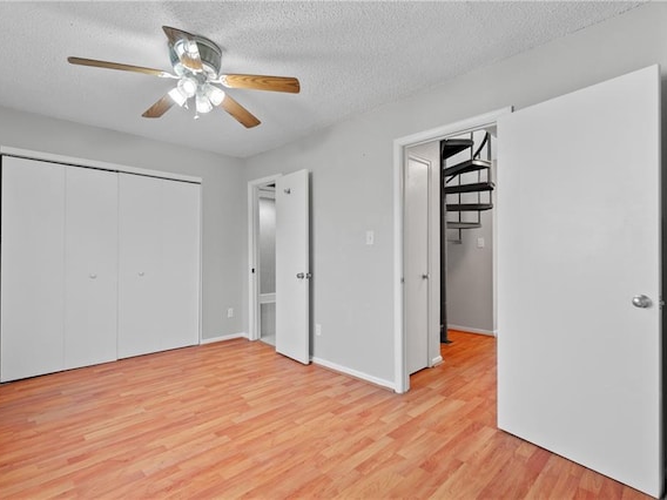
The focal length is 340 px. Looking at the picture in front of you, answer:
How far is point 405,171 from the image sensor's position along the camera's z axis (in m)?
2.82

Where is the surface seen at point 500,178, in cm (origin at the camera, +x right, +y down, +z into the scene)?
(106, -45, 219)

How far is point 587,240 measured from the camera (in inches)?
71.9

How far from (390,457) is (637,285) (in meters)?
1.52

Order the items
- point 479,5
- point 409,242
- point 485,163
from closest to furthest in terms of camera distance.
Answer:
1. point 479,5
2. point 409,242
3. point 485,163

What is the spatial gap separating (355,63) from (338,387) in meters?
2.49

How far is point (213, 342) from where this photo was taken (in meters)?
4.21

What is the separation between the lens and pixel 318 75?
2425mm

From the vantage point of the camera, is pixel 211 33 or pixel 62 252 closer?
pixel 211 33

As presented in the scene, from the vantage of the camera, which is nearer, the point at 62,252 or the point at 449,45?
the point at 449,45

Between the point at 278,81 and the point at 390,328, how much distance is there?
6.63 feet

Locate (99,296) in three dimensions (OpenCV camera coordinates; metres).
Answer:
(-2.40, 0.47, 3.37)

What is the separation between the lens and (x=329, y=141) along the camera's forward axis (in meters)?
3.38

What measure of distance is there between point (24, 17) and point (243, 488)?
2.71 metres

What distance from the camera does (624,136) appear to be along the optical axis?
5.57ft

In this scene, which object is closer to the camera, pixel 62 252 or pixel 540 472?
pixel 540 472

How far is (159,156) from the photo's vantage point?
3.80m

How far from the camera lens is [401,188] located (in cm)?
279

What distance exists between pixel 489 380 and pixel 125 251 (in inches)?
150

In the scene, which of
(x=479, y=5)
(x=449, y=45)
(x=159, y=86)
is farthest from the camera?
(x=159, y=86)

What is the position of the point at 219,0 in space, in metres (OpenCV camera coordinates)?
(-0.57, -1.25, 1.66)

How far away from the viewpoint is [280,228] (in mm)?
3823

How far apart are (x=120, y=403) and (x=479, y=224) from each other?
4415 millimetres
